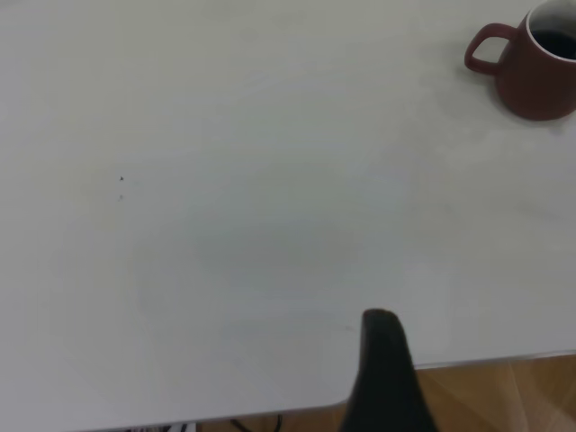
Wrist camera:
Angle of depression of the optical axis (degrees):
63
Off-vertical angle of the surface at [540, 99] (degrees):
1
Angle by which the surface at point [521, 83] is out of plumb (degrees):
0
